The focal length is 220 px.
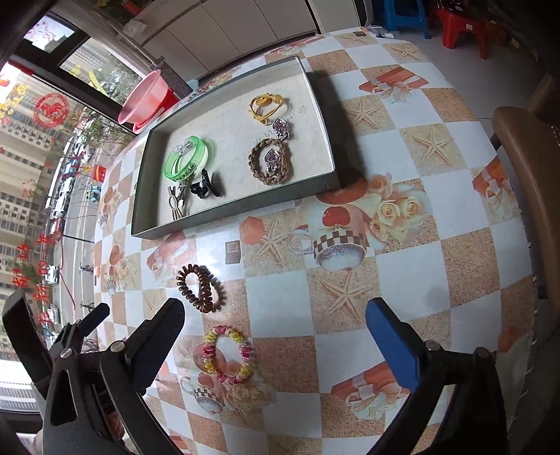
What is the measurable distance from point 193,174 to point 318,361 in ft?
0.93

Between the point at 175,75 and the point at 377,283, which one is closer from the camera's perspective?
the point at 377,283

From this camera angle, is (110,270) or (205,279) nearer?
(205,279)

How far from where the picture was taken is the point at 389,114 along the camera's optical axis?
0.634ft

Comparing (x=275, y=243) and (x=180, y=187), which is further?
(x=180, y=187)

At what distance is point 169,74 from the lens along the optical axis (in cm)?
102.9

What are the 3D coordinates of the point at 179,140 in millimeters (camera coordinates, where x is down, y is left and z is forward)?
(-172, 166, 321)

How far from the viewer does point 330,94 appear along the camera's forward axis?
227 mm

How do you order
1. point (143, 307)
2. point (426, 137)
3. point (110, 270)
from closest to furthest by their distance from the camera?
point (426, 137), point (143, 307), point (110, 270)

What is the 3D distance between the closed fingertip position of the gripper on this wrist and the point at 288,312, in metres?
0.08

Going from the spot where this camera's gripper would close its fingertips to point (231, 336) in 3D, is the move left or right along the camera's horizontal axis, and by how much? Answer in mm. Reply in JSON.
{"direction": "left", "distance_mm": 47}

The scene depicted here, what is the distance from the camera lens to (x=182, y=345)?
0.24 meters

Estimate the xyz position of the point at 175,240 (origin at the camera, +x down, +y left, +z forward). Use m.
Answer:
(0.002, 0.137, 0.279)

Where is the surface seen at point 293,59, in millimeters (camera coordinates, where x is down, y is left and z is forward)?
(-255, -28, 226)

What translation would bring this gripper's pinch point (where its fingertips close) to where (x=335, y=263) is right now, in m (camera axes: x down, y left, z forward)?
(-0.014, -0.055, 0.063)

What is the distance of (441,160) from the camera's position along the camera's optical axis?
0.532 feet

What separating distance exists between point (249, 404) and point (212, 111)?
0.42 metres

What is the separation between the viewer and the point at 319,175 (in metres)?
0.17

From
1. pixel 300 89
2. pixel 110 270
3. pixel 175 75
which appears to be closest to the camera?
pixel 300 89

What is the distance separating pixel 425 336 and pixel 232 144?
31.1 cm

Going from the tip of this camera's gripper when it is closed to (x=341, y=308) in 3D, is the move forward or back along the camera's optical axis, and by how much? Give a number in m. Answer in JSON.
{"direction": "forward", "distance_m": 0.052}

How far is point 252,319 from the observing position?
21.4cm

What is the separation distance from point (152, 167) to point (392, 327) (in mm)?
401

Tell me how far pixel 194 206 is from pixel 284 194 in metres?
0.13

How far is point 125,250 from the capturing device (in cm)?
33.6

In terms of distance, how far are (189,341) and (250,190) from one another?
204 mm

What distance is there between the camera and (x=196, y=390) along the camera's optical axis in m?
0.22
